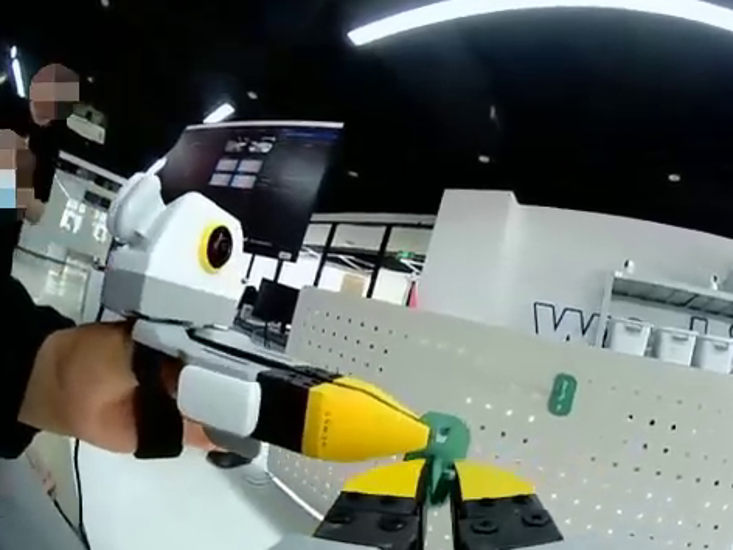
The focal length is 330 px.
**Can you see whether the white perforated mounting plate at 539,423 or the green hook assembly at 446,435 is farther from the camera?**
The white perforated mounting plate.

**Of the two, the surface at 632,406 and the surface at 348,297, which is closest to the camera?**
The surface at 632,406.

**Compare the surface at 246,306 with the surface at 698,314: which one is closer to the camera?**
The surface at 698,314.

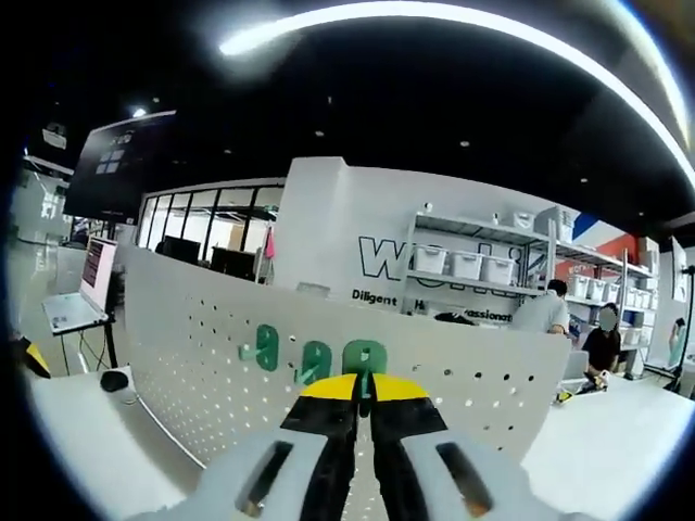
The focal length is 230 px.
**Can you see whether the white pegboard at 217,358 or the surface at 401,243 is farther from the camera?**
The surface at 401,243.

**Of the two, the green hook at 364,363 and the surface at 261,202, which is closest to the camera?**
The green hook at 364,363.

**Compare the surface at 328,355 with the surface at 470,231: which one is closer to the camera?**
The surface at 328,355.

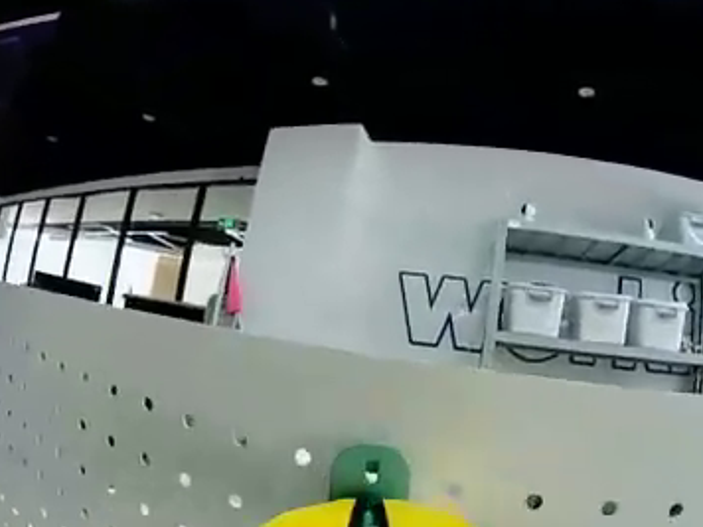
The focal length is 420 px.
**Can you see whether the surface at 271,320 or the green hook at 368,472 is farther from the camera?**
The surface at 271,320.

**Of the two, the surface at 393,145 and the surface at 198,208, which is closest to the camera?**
The surface at 393,145.

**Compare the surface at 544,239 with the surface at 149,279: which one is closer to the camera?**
The surface at 544,239.

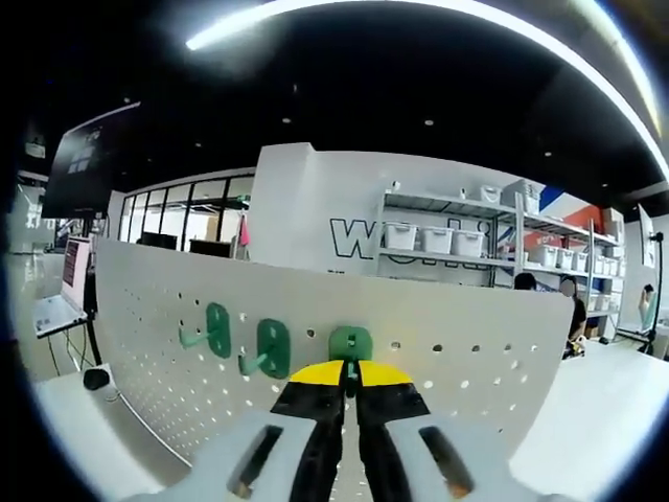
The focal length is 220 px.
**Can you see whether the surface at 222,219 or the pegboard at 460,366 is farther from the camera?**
The surface at 222,219.

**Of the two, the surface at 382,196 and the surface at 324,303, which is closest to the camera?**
The surface at 324,303.

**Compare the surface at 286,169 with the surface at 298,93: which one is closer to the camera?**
The surface at 298,93.

